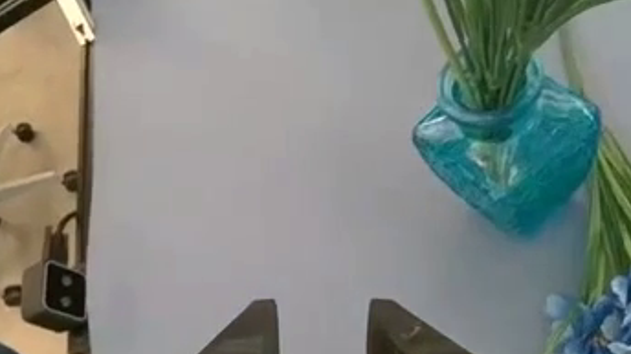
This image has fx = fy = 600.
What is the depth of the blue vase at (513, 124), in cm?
29.4
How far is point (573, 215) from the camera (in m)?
0.347
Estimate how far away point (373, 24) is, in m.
0.475
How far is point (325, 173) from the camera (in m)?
0.442
